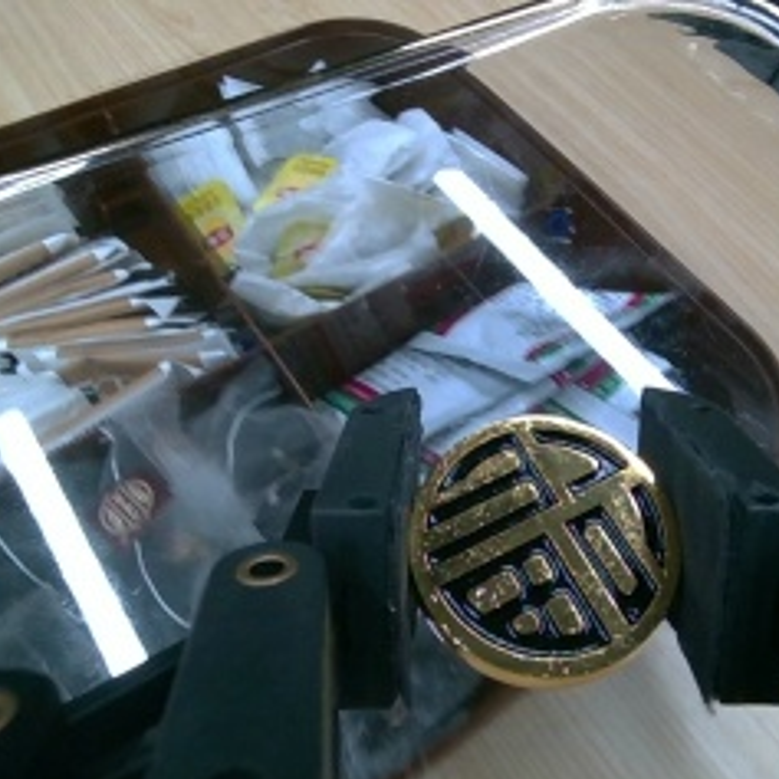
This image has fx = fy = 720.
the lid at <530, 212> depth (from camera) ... 27.4 cm
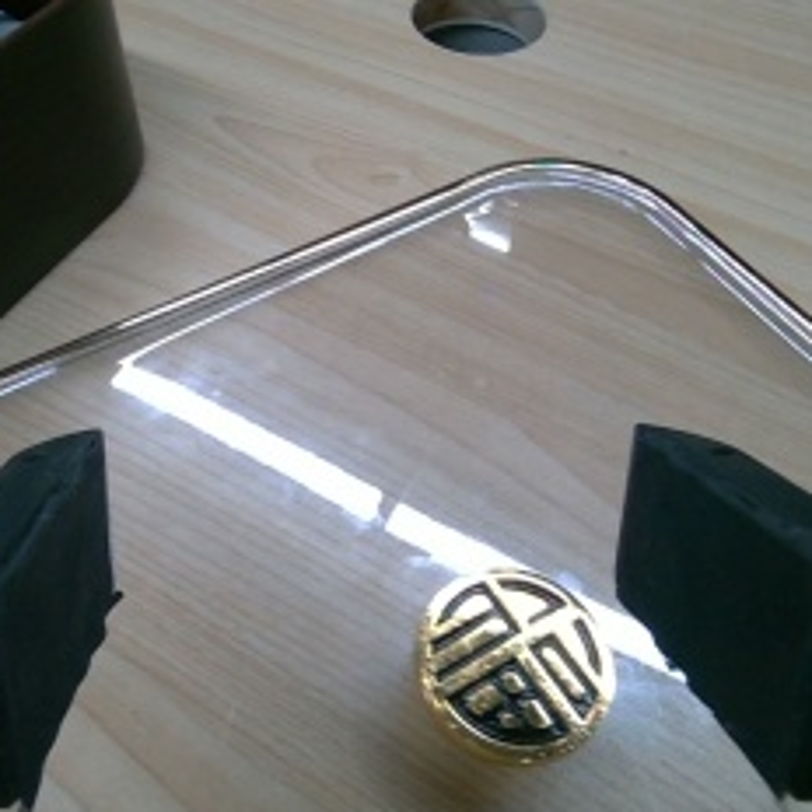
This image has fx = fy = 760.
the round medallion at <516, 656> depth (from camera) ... 15.2 cm
